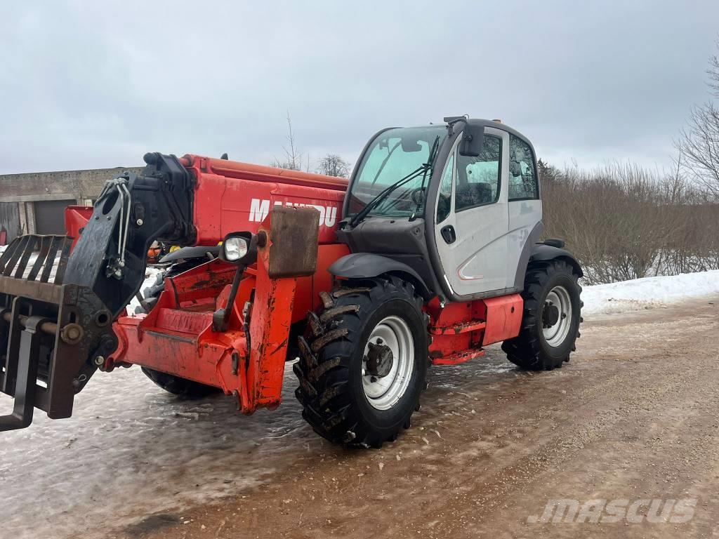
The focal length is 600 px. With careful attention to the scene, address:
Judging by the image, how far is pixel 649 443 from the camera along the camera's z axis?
422cm

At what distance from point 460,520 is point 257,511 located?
3.63 feet

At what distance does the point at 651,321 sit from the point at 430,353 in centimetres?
578

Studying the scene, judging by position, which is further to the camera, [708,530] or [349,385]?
[349,385]

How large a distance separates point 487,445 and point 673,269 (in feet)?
49.1

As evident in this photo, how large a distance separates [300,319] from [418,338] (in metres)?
0.90

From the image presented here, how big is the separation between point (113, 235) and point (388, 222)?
6.85ft

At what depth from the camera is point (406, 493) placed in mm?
3494

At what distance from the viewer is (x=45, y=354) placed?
343 centimetres

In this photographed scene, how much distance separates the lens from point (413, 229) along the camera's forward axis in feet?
15.2

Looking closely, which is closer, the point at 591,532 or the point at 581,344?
the point at 591,532

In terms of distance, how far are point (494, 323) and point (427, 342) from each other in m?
1.15

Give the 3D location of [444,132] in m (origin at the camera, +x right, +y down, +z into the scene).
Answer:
(0.72, -1.16, 5.10)

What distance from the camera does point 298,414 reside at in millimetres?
4926

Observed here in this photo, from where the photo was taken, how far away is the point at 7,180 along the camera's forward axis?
110 ft

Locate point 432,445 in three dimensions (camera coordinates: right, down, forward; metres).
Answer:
(0.52, 1.24, 4.23)

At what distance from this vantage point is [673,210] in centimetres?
1664

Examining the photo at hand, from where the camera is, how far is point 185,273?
15.9 ft

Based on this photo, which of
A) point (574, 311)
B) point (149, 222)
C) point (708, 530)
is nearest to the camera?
point (708, 530)

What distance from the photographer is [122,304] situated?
3.57 m

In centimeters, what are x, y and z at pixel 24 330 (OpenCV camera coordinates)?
(-188, 34, 336)

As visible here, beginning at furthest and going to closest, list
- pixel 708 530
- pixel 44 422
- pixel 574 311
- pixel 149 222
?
pixel 574 311 → pixel 44 422 → pixel 149 222 → pixel 708 530

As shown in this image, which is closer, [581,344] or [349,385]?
[349,385]
